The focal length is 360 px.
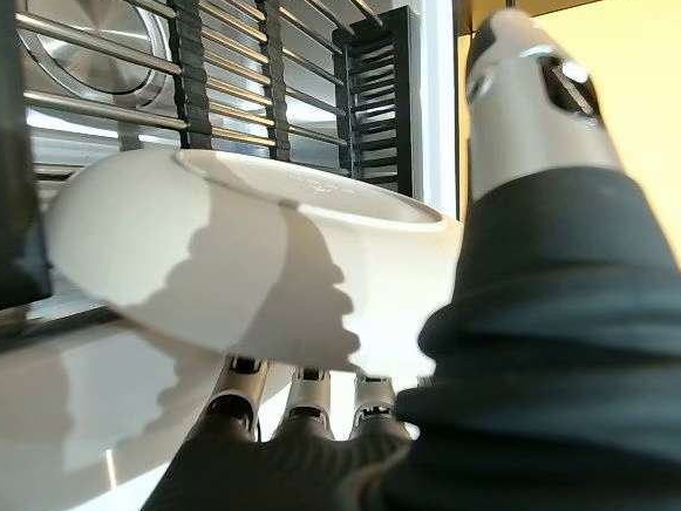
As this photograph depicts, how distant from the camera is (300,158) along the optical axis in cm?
32.5

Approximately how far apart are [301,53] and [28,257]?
0.28 meters

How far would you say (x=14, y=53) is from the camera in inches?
3.14

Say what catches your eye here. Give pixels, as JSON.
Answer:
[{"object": "plate", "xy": [250, 258]}]

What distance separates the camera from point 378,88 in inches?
13.37

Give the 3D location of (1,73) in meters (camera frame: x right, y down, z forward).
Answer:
(-0.075, -0.041, 0.077)

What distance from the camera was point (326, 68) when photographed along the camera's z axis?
1.095 ft

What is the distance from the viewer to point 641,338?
46 mm

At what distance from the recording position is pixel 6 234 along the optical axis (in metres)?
0.08

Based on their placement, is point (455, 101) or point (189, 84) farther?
point (455, 101)

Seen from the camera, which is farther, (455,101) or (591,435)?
(455,101)

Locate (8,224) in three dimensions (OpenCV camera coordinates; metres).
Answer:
(-0.076, -0.007, 0.081)

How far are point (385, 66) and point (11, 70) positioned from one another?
0.31 m

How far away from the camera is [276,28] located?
0.879 ft

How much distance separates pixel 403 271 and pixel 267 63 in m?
0.24

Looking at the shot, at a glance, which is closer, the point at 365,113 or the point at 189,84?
the point at 189,84

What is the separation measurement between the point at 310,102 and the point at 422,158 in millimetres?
113

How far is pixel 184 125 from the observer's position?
20.1 cm
